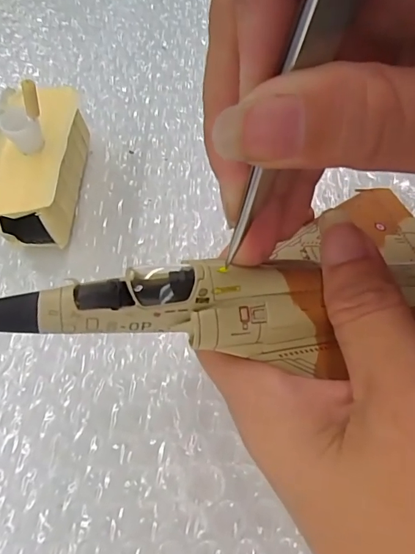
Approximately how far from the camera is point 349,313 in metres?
0.108

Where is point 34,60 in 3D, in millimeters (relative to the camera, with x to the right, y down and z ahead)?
(-101, -127, 257)

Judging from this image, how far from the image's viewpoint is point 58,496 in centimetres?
14.4

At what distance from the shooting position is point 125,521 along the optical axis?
0.139 meters

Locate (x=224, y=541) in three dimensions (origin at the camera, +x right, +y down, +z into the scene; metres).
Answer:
(0.005, 0.077, 0.135)

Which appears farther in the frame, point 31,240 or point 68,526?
point 31,240

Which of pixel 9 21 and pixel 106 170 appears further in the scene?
pixel 9 21

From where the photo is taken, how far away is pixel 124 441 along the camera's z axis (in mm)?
150

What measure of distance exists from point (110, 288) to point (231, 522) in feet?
0.263

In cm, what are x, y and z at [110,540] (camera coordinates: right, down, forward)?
(-2.8, 7.7, 13.7)

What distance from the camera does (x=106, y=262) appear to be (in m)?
0.186

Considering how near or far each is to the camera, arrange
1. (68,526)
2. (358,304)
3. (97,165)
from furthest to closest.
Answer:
(97,165), (68,526), (358,304)

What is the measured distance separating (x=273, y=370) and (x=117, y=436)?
65 millimetres

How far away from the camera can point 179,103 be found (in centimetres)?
22.8

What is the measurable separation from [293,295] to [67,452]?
0.296 feet

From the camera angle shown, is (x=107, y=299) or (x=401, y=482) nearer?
(x=401, y=482)

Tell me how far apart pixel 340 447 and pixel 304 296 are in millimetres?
41

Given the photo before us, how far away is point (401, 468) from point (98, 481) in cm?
9.7

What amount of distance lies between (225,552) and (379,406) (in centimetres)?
7.3

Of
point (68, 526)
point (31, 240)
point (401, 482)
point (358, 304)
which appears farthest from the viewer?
point (31, 240)

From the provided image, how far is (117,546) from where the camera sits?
5.35 inches

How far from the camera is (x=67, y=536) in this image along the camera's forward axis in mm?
139

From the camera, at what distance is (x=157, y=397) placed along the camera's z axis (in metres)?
0.156
